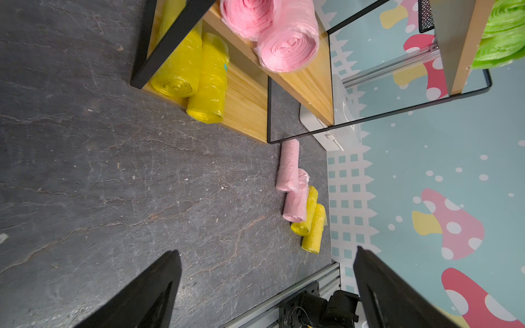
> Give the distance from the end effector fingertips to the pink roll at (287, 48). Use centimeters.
approx. 17.6 cm
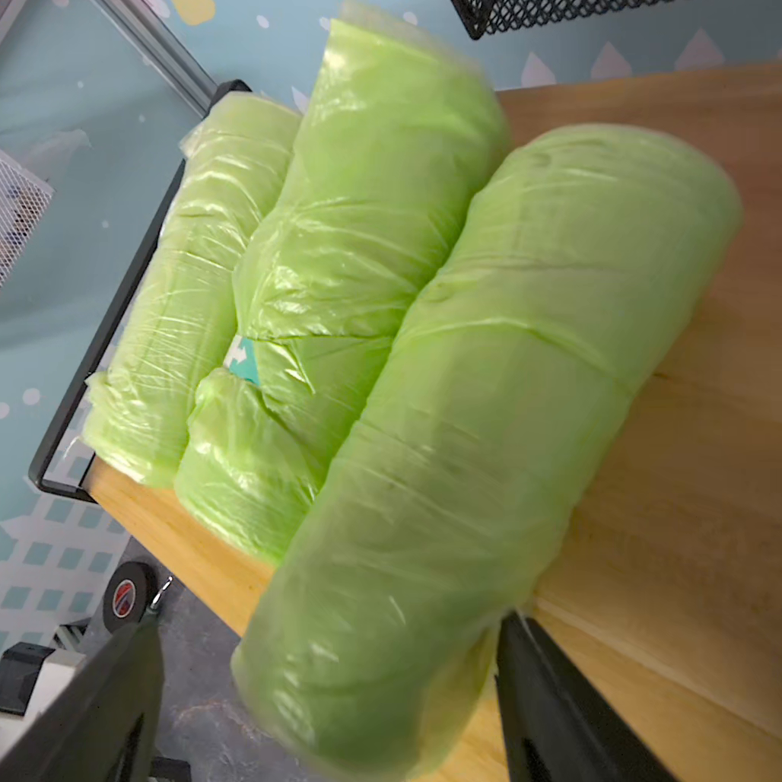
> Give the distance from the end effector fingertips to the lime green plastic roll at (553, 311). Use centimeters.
approx. 7.6 cm
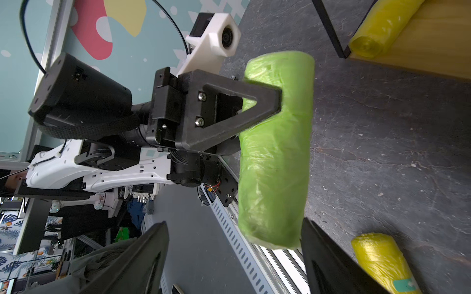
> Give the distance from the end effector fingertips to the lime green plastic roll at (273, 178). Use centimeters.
approx. 4.2 cm
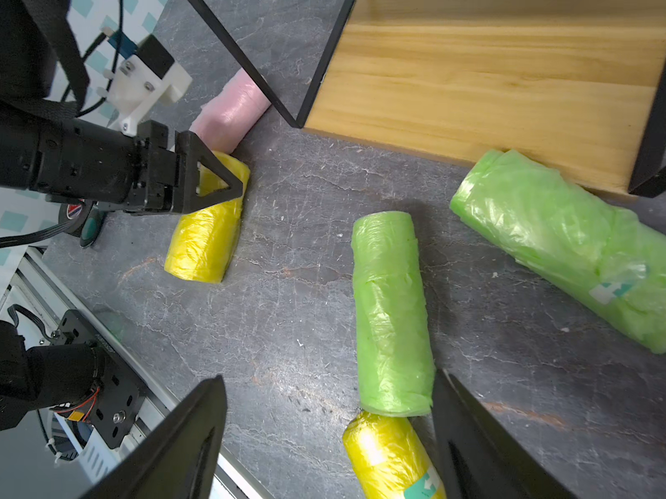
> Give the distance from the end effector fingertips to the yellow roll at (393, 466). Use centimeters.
approx. 12.5 cm
